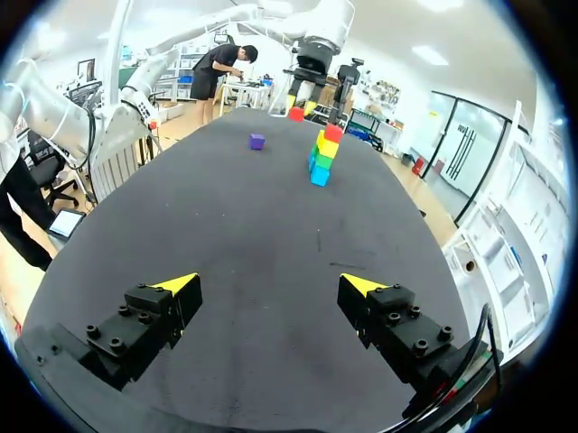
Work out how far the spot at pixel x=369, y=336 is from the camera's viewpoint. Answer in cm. about 6.2 cm
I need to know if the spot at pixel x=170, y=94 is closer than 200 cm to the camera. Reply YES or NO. NO
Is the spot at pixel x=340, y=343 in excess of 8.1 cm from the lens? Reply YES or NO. YES
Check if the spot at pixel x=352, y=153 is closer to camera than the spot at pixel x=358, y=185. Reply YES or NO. NO
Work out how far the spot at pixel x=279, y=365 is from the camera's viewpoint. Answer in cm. about 13.0 cm
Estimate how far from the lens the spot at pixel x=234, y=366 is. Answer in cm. about 12.1 cm
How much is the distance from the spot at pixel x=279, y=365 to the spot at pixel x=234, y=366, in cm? about 4.0 cm
